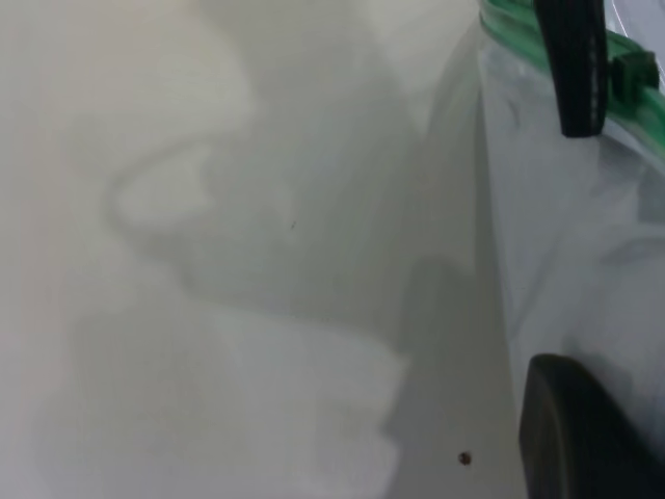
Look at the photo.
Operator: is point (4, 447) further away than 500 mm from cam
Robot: No.
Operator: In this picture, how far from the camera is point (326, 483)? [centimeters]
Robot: Around 24.1 cm.
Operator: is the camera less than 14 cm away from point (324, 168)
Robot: No.
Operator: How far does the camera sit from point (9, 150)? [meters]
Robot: Around 0.304 m.
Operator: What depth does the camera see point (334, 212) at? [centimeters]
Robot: Around 29.3 cm.
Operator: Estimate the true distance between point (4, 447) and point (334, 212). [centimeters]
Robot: Around 16.4 cm.
